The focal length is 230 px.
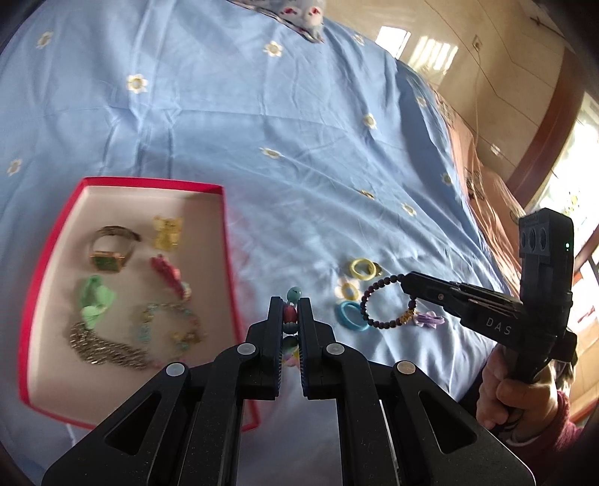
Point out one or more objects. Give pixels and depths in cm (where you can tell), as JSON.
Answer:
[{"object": "blue bedsheet", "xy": [300, 131], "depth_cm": 48.5}, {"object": "red tray", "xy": [221, 239]}, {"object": "dark bead bracelet", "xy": [382, 303]}]

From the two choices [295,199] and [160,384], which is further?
[295,199]

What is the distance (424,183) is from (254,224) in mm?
586

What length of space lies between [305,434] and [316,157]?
1.573ft

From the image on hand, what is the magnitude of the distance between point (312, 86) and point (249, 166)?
1.013 feet

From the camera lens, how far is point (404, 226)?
1.311 feet

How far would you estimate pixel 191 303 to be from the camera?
20.0 centimetres

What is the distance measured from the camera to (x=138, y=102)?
0.305 meters

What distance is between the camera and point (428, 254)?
0.388 metres

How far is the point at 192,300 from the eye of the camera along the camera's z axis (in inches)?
8.01

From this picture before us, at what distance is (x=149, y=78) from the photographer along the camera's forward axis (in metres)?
0.300

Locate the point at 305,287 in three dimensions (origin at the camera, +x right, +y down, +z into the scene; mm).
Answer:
(19, 47, 260)

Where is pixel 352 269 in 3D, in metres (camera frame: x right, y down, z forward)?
(0.084, 0.031, 0.295)

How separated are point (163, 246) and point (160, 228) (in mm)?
22

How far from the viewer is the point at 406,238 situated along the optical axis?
0.385 metres

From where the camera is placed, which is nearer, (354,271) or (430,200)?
(354,271)

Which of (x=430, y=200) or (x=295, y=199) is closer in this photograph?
(x=295, y=199)

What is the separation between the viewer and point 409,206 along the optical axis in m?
0.506
